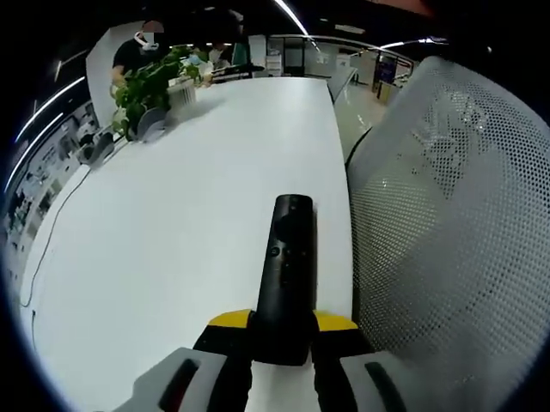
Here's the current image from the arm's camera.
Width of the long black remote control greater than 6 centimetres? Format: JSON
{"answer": false}

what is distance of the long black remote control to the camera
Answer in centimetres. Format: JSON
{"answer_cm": 10.1}

